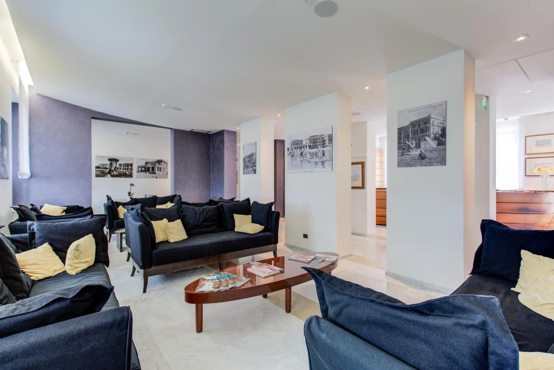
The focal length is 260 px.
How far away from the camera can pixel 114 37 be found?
2.87m

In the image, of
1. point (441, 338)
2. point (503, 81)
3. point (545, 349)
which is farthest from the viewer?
point (503, 81)

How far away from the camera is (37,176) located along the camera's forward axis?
19.2 feet

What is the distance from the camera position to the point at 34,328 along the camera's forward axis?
911 mm

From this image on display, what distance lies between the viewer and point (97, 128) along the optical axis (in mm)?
7383

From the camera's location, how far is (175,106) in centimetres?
541

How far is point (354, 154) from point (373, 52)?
3897mm

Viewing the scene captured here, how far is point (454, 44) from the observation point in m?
2.80

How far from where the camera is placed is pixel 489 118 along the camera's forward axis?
15.1 ft

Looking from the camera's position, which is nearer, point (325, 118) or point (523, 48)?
point (523, 48)

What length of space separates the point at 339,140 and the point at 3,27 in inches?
188

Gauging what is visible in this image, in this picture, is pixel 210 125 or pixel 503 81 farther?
pixel 210 125

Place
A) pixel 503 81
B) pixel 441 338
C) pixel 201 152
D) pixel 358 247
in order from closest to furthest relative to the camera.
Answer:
pixel 441 338 < pixel 503 81 < pixel 358 247 < pixel 201 152

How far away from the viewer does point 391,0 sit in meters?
2.13

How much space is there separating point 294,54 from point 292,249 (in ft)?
11.1

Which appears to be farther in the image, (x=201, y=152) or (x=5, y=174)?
(x=201, y=152)

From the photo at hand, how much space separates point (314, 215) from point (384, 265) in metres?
1.38

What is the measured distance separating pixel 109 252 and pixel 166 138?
4707 mm

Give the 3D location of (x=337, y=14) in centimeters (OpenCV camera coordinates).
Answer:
(53, -150, 232)

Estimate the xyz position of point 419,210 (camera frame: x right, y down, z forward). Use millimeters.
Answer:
(1777, 314, 3283)

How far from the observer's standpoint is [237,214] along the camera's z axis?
445 centimetres

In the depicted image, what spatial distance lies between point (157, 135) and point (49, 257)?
21.1 feet

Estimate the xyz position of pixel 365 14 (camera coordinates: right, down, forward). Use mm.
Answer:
(780, -1494, 2314)
